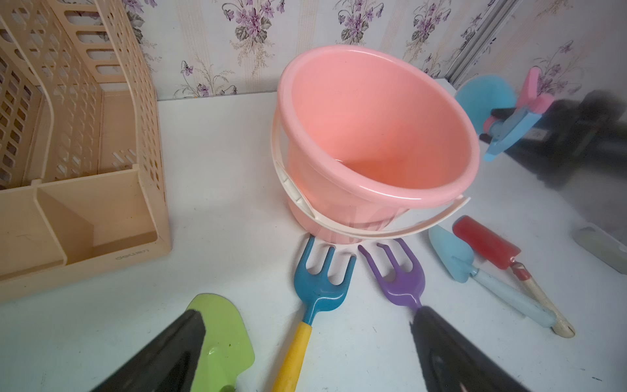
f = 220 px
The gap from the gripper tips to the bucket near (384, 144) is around 30.5cm.
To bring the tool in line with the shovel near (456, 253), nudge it right.
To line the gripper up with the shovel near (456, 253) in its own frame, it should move 24.6cm right and 16.4cm down.
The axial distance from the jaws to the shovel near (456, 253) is 22.4cm.
